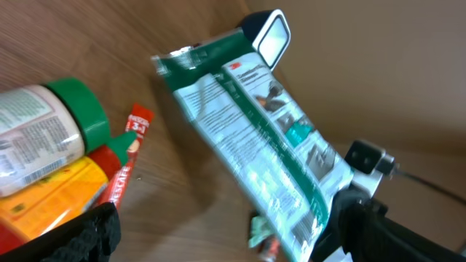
1. Is the green lid at pixel (68, 88) less than 130 millimetres away from the gripper tips or not?
no
